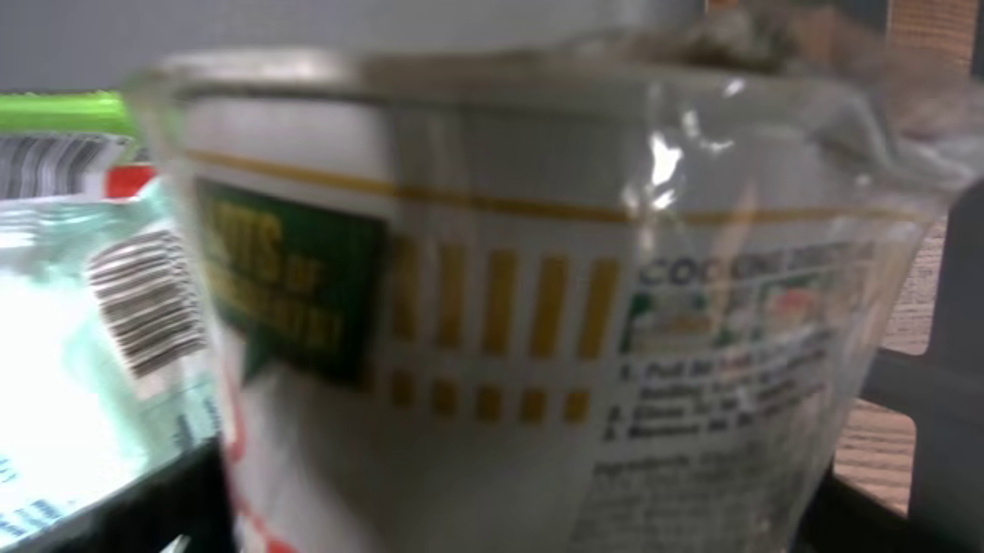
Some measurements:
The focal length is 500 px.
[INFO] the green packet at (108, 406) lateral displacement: Left 2.6 in.
